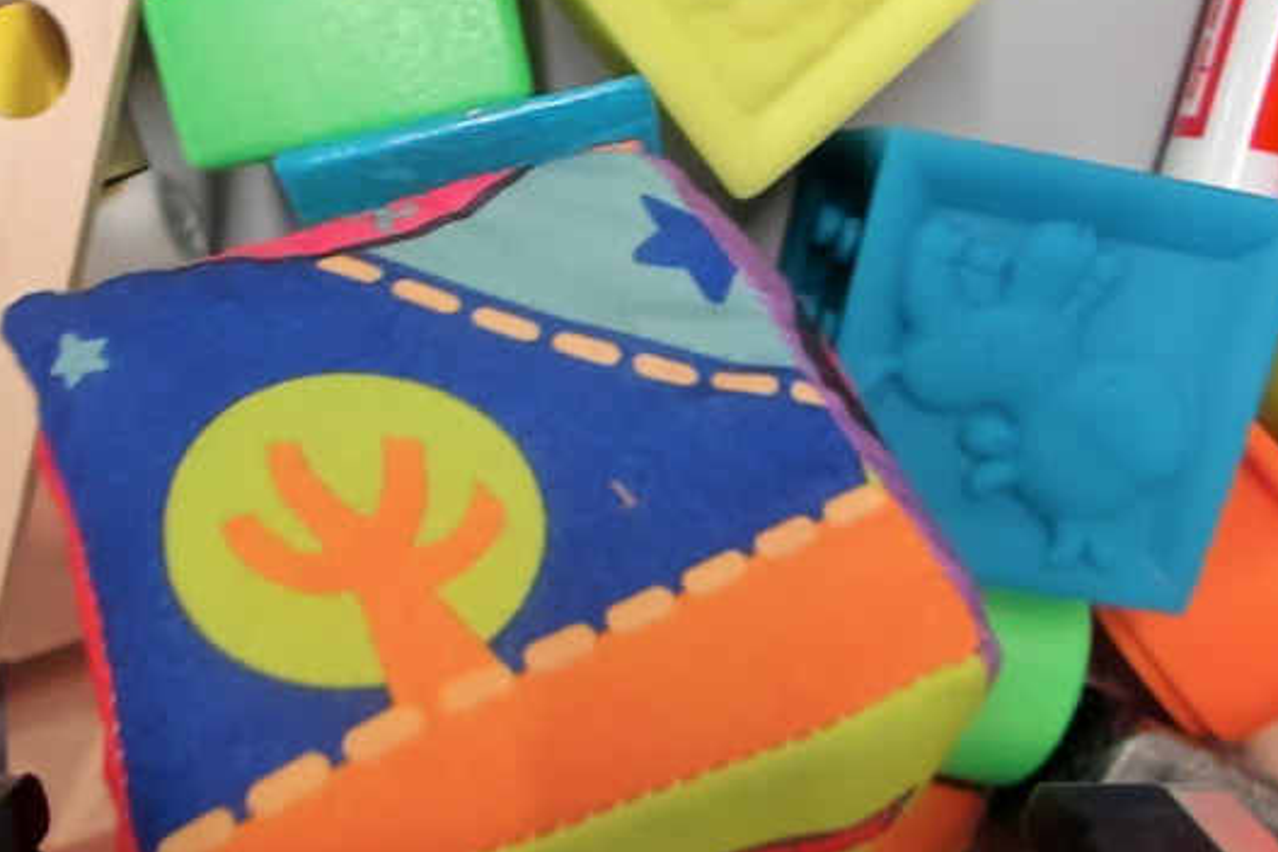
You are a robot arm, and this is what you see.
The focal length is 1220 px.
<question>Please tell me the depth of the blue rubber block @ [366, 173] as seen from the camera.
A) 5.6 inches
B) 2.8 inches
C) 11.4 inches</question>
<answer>A</answer>
